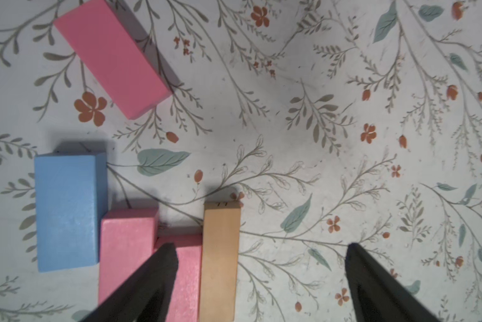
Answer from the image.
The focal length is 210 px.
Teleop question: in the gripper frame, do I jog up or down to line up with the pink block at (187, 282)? Go down.
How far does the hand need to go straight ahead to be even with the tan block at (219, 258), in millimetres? About 28 millimetres, forward only.
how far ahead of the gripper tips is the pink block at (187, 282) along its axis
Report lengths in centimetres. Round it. Approx. 2 centimetres.
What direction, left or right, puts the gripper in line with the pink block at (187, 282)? The answer is left.
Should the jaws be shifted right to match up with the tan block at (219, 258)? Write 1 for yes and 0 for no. 0
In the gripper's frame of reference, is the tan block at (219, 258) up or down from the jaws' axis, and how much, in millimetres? Move 46 millimetres down.
